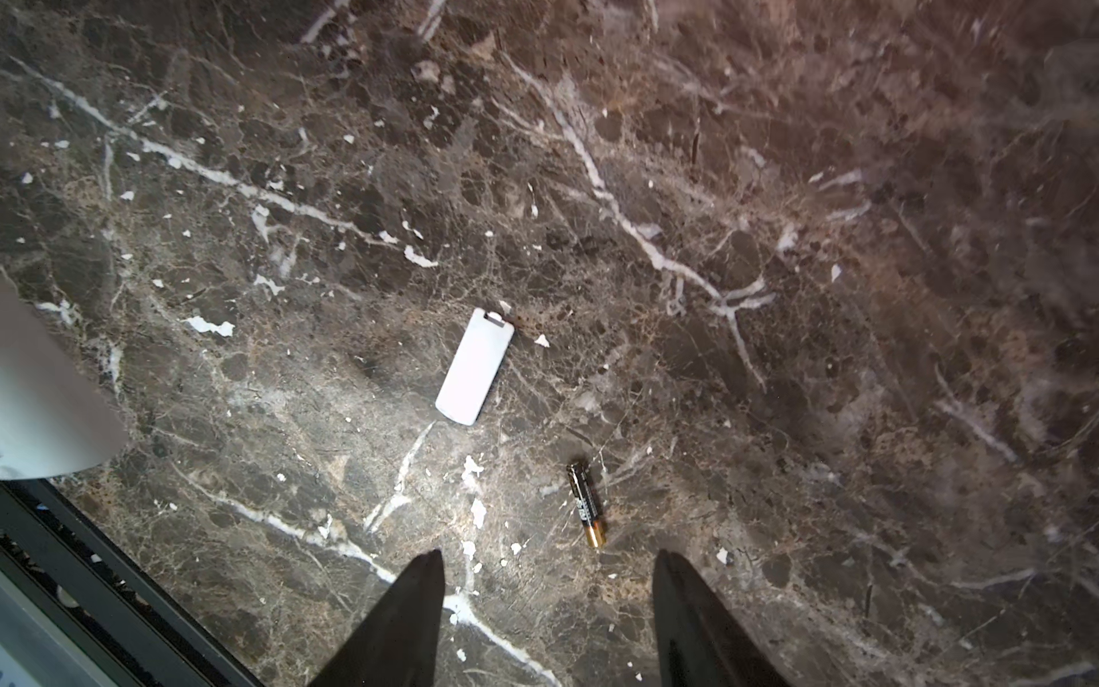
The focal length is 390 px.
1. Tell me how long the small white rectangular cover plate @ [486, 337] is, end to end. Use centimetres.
6.1 cm.
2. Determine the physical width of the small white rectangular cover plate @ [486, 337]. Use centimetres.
2.5 cm.
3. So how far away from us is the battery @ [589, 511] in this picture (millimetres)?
208 mm.
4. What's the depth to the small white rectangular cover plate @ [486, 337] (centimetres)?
21.4 cm.
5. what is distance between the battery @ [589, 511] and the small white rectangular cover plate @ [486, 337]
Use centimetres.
10.5 cm.
